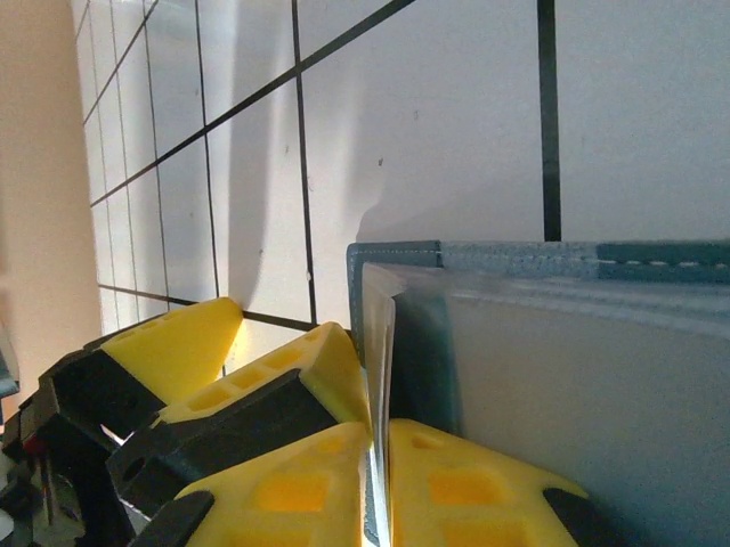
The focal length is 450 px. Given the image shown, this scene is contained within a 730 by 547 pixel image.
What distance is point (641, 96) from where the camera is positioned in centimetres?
8.3

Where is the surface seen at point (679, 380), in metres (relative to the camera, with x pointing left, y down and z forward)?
(-0.053, 0.017, 0.075)

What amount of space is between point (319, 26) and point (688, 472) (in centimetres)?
16.3

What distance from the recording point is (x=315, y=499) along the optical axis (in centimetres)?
6.9

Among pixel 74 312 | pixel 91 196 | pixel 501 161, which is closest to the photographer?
pixel 501 161

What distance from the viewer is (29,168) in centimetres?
58.8

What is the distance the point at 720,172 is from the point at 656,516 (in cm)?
6.0

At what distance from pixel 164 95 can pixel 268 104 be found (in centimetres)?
14.8

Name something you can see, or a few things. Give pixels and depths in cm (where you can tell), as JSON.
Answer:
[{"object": "card holder", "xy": [513, 256], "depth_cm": 10.5}, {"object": "pale panel", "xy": [593, 388], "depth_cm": 8.7}, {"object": "credit card", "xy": [378, 376]}]

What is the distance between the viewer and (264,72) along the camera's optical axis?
19.1 centimetres

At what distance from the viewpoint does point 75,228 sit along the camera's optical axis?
61.8 centimetres

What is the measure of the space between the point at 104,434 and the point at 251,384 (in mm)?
87

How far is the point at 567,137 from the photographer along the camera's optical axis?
0.308 ft

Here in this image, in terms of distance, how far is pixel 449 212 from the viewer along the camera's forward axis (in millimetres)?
120

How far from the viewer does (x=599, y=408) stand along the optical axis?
0.283ft

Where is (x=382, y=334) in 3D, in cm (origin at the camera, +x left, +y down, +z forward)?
(-0.5, 1.6, 12.8)

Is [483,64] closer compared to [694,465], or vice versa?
[694,465]
